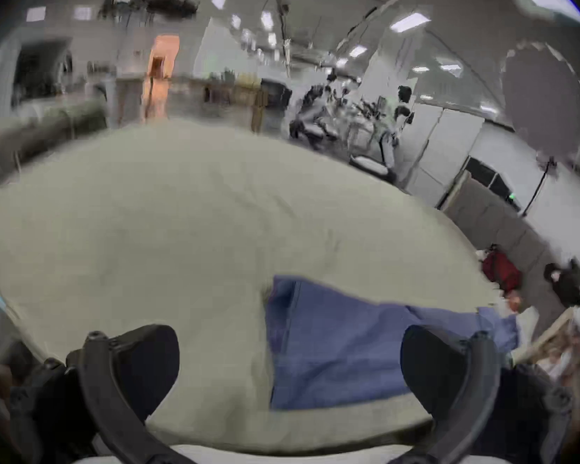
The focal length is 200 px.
which of the spot at pixel 371,65 and the spot at pixel 287,162 does the camera see from farther away
(a) the spot at pixel 371,65 (b) the spot at pixel 287,162
Answer:
a
what depth is the spot at pixel 306,128 at
(a) 150.5 cm (b) 226.3 cm (c) 100.0 cm (d) 340.4 cm
Answer:
d
Which of the spot at pixel 219,94 and the spot at pixel 303,373 is at the front, depth-wise?
(a) the spot at pixel 303,373 (b) the spot at pixel 219,94
Answer:
a
does the spot at pixel 125,266 sit closer to the lens than the spot at pixel 195,151 does
(a) Yes (b) No
Answer:
a
How far does the spot at pixel 219,94 sit from the spot at pixel 125,266?
(a) 684.8 cm (b) 486.8 cm
Answer:
a
